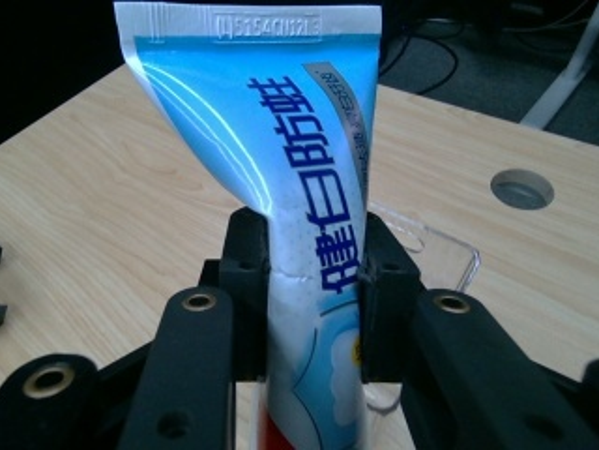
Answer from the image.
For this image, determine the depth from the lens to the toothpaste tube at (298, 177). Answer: 8.3 cm.
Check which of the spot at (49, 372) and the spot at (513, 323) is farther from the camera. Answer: The spot at (513, 323).
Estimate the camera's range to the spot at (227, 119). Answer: 8.3 cm.
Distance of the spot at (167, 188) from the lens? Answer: 41.1 cm.
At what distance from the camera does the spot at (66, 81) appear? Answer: 68.3 cm.
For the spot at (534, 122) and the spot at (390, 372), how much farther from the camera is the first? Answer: 120.0 cm.
